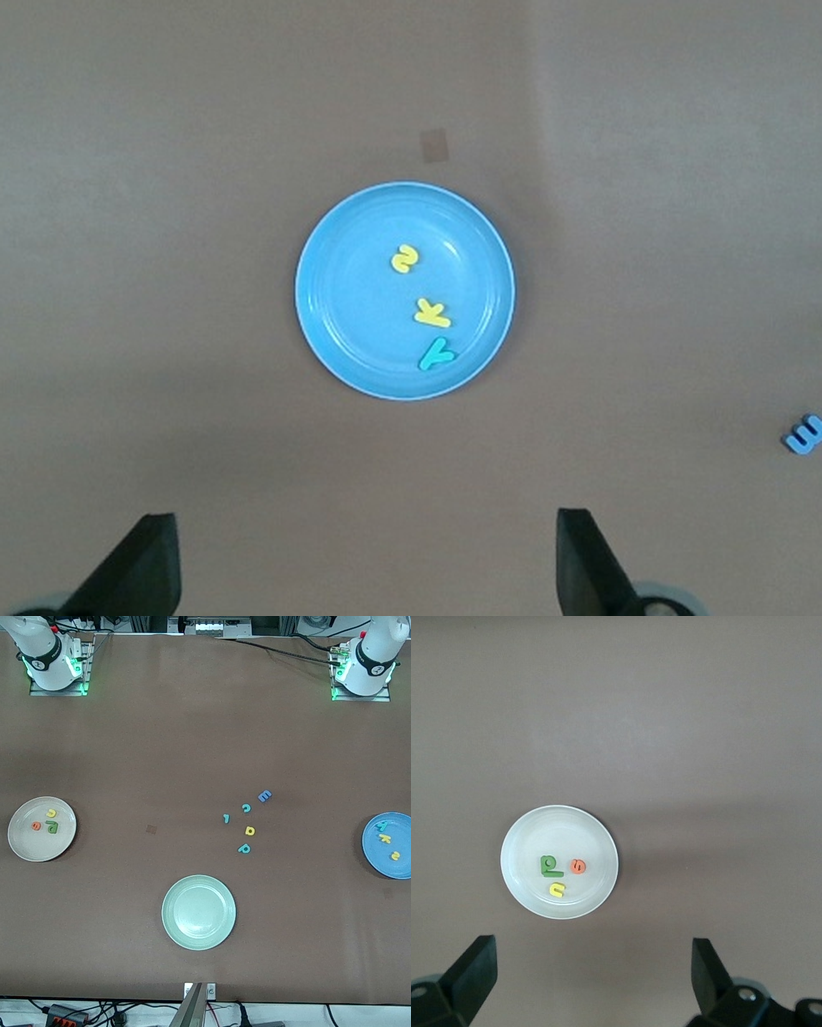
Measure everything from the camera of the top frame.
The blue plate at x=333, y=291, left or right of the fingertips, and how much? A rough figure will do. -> 6 cm to the left
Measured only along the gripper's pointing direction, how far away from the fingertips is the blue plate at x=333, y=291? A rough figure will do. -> 43 cm
